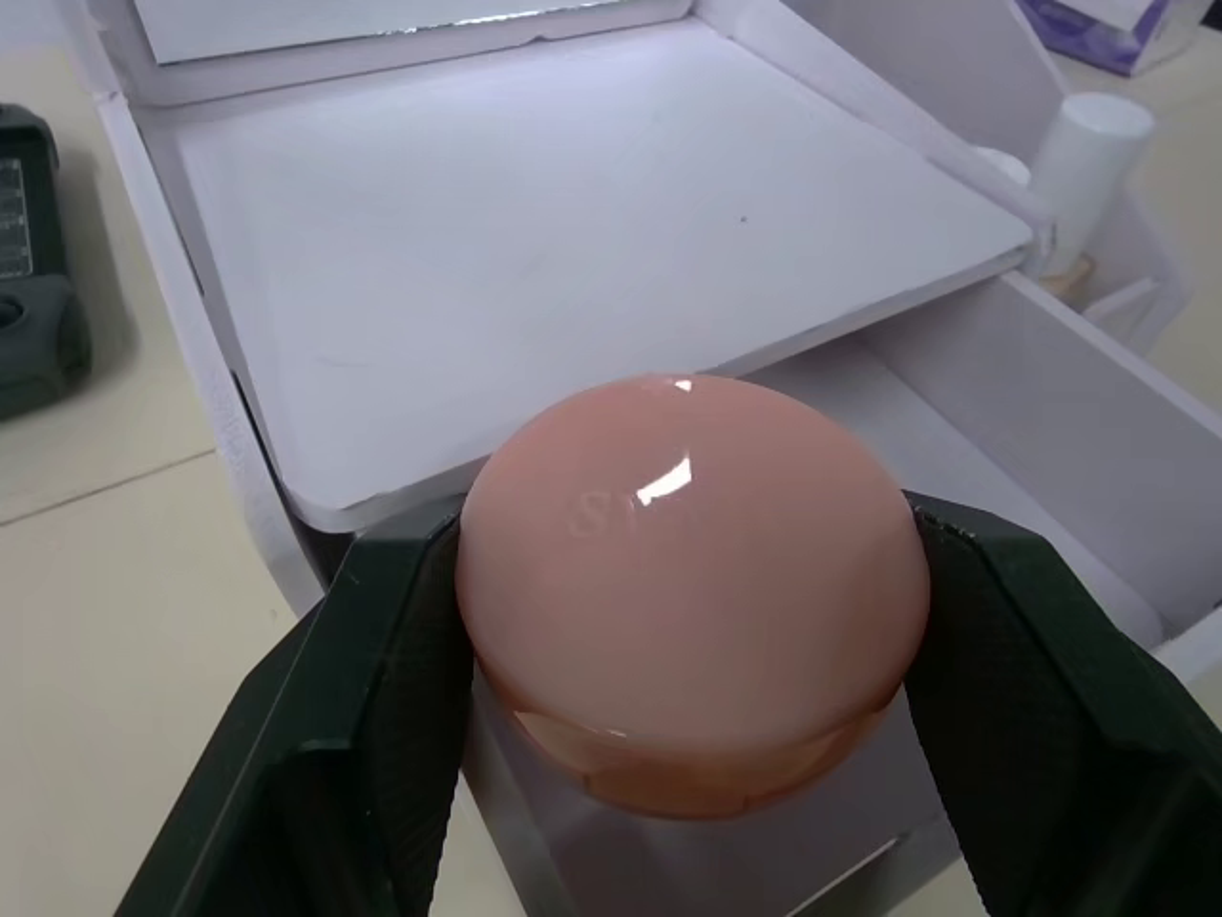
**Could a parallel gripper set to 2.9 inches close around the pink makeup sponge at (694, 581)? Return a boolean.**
True

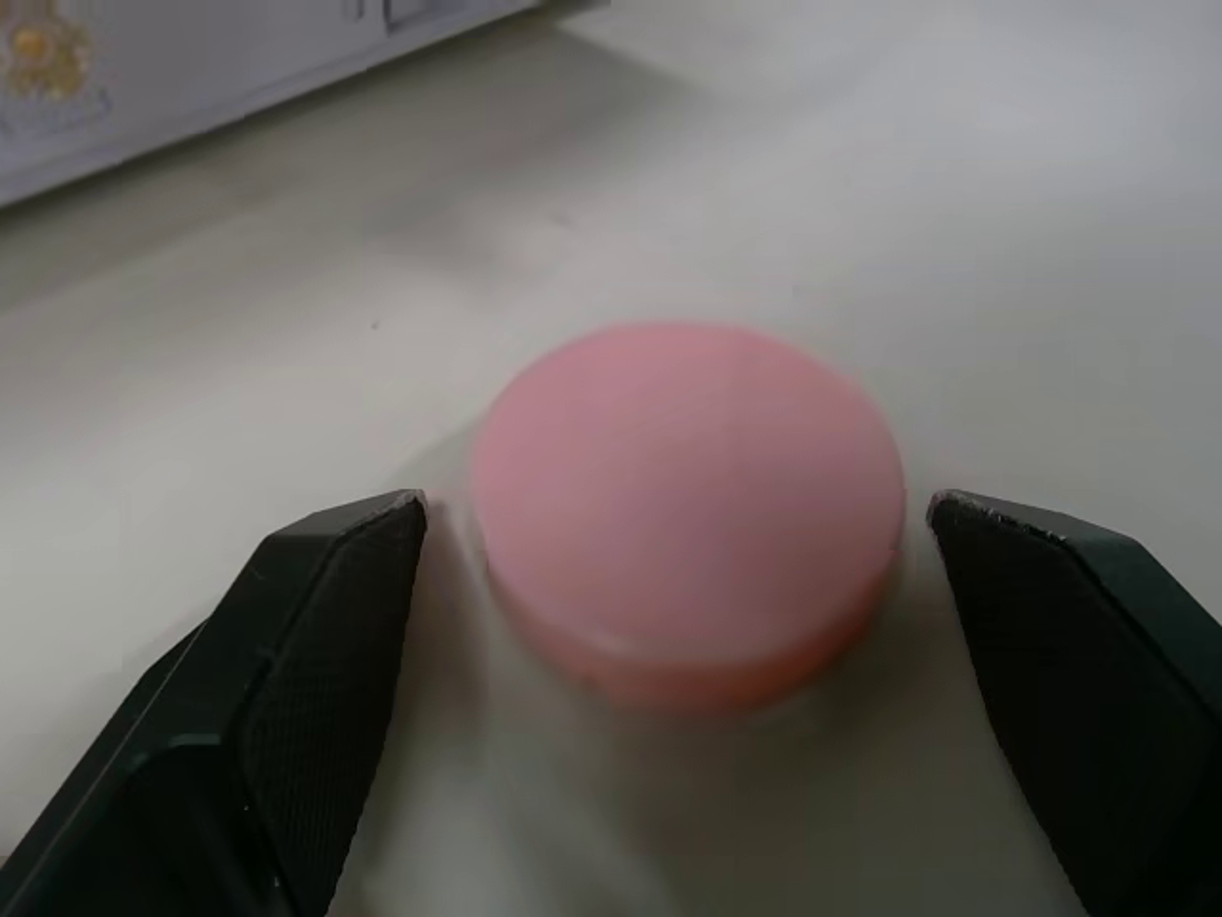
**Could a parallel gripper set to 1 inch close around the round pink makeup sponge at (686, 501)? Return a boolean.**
False

